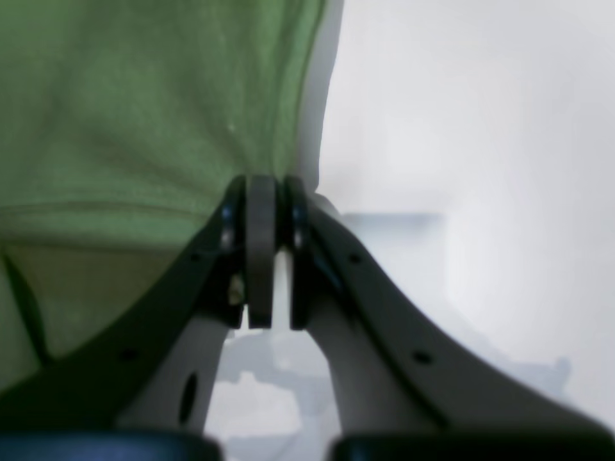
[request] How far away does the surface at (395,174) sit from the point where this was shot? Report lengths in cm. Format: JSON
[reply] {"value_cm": 14.7}
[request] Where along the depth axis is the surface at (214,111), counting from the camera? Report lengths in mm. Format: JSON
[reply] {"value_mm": 132}
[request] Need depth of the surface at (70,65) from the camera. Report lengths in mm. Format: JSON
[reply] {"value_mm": 132}
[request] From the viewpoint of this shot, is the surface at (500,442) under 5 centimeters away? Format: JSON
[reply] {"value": true}
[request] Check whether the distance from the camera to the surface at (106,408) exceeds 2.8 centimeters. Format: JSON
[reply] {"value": true}
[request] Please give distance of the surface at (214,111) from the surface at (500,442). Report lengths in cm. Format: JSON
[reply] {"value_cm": 12.8}
